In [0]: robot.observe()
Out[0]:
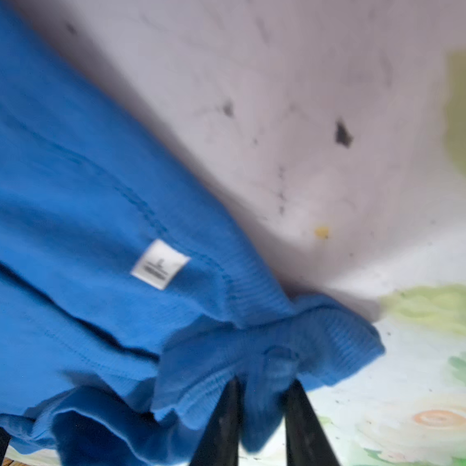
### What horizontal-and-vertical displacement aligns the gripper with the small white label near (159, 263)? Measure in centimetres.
3.3 centimeters to the left, then 3.9 centimeters up

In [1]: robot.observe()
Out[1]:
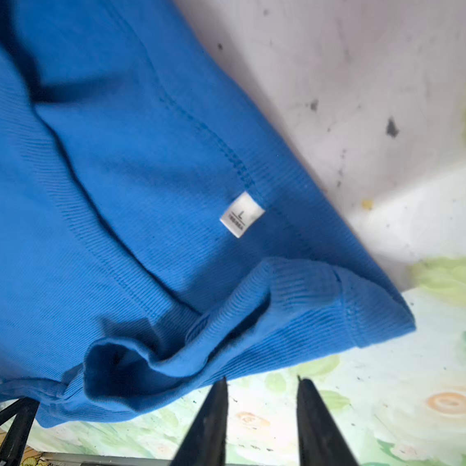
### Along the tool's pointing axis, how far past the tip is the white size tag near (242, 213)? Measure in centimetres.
4.5 centimeters

